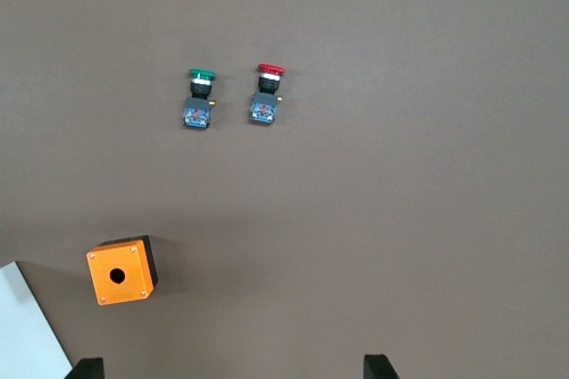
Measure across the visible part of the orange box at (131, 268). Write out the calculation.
True size ~ 8.6 cm
Edge pixels: (92, 277), (154, 264)
Size in pixels = sqrt((154 - 92)**2 + (277 - 264)**2) = 63 px
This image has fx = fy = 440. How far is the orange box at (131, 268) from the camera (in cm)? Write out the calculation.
Depth = focal length * true size / size in pixels = 440 * 8.6 / 63 = 60.1 cm
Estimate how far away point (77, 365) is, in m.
0.141
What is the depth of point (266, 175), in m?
0.642
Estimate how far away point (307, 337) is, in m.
0.683
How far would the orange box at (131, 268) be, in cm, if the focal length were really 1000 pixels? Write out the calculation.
Depth = focal length * true size / size in pixels = 1000 * 8.6 / 63 = 136.5 cm
